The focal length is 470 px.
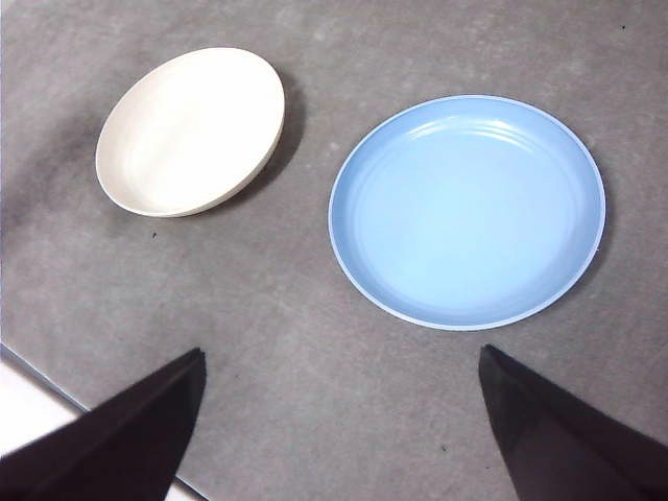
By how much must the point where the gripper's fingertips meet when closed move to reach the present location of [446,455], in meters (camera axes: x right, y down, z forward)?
(0.066, 0.105, 0.184)

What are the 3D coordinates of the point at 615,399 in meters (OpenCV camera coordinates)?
(0.171, 0.095, 0.297)

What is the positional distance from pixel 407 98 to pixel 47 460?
41.8cm

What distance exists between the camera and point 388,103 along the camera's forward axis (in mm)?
441

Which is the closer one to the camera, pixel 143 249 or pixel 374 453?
pixel 374 453

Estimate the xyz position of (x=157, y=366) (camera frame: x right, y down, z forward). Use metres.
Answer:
(-0.151, 0.096, 0.385)

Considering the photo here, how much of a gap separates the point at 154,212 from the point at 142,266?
5.2cm

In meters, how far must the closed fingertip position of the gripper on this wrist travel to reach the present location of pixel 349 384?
0.229

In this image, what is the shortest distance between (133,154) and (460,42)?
1.116ft

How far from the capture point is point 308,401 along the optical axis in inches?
13.52

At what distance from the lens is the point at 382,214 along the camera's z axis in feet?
1.266

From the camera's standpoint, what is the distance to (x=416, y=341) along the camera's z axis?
34.3 cm

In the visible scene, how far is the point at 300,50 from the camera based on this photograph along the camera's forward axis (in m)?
0.501

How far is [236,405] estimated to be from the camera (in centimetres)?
35.5

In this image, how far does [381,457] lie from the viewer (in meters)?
0.316

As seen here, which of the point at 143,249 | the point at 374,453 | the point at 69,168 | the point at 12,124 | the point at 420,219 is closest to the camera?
the point at 374,453

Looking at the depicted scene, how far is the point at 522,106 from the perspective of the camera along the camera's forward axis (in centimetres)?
37.3

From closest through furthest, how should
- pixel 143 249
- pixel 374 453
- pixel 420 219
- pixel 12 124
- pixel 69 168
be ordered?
pixel 374 453, pixel 420 219, pixel 143 249, pixel 69 168, pixel 12 124

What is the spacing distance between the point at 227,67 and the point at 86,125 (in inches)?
7.42

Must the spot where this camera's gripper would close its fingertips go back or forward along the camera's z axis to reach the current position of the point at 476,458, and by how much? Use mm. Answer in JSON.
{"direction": "forward", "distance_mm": 179}

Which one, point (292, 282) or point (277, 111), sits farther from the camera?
point (277, 111)

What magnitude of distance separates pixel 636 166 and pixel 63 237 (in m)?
0.517

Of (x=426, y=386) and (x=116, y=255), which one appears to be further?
(x=116, y=255)

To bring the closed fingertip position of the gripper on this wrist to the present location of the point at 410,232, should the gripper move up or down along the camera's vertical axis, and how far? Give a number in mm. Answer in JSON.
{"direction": "up", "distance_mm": 43}

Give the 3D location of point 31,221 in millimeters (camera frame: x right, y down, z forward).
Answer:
(-324, -29, 494)

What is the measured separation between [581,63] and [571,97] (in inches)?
1.53

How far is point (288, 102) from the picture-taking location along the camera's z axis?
1.557 feet
